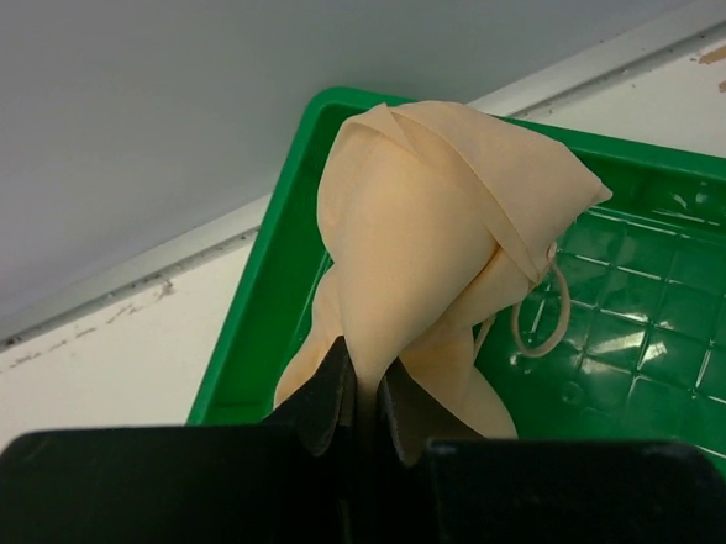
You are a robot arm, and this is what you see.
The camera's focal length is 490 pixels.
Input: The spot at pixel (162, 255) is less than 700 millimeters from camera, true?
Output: Yes.
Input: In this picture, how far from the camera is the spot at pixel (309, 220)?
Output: About 299 millimeters.
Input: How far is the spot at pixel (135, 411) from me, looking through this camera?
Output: About 366 millimeters.
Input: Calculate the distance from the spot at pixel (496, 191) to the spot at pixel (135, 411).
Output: About 342 millimeters.
